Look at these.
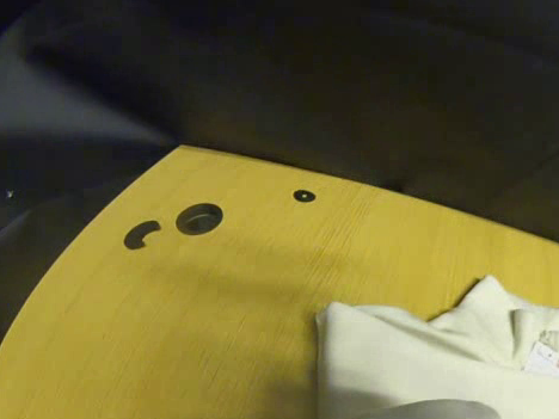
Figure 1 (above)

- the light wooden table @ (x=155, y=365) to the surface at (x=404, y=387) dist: 209 mm
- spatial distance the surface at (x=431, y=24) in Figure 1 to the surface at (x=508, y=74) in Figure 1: 77 mm
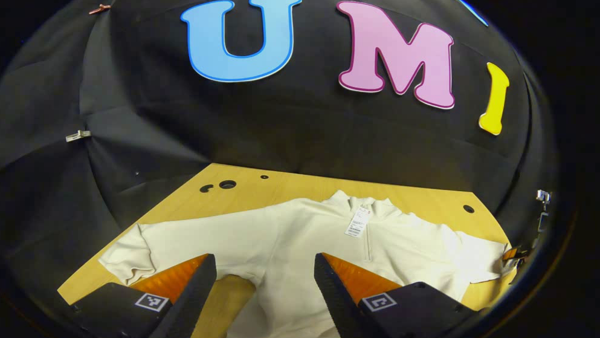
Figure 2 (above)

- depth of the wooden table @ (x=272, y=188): 561 mm
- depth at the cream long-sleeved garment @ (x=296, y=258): 311 mm
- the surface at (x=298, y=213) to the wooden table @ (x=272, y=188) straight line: 144 mm
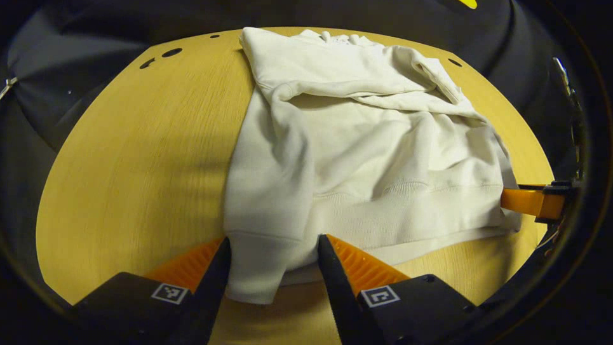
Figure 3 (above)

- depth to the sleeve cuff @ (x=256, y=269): 117 mm
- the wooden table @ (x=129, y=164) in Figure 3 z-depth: 165 mm
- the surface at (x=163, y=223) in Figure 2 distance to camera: 356 mm
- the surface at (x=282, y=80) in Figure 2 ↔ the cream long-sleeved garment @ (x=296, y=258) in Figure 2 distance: 459 mm
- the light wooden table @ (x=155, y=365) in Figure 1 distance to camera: 293 mm
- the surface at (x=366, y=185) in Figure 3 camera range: 173 mm
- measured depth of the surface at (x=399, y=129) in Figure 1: 350 mm
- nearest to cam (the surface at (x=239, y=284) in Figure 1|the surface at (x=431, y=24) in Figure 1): The surface at (x=431, y=24) in Figure 1
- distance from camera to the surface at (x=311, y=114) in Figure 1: 386 mm
